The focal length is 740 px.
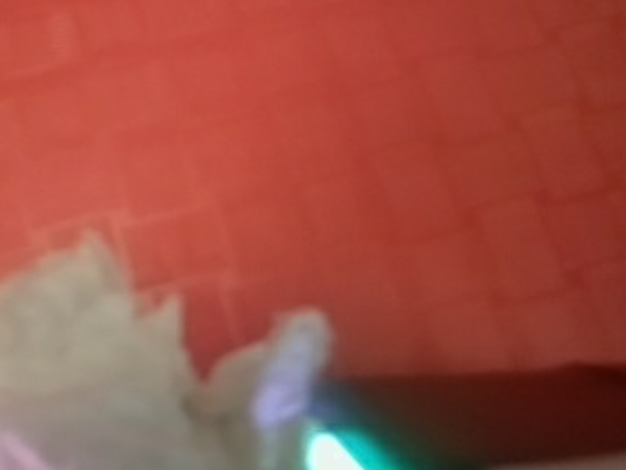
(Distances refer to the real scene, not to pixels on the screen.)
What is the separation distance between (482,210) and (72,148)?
0.137 feet

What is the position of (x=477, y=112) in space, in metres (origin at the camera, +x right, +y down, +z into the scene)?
(0.017, -0.013, 0.082)

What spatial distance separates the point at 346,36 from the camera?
3.16 inches

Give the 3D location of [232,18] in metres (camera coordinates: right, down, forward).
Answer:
(-0.008, -0.023, 0.078)

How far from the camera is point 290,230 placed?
7.4cm

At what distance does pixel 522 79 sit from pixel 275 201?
30 mm

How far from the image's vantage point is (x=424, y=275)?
0.076m

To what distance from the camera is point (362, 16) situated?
0.081m

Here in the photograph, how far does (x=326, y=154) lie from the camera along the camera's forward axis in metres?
0.077

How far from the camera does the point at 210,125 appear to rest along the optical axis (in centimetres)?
7.5

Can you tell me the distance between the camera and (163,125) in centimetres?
7.4

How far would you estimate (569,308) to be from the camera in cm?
7.9

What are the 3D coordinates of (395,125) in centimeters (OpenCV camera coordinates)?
(0.9, -1.1, 7.9)

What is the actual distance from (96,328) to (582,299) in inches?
1.90

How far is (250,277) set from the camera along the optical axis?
0.072 meters

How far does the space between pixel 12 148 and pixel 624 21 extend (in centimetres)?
6.8
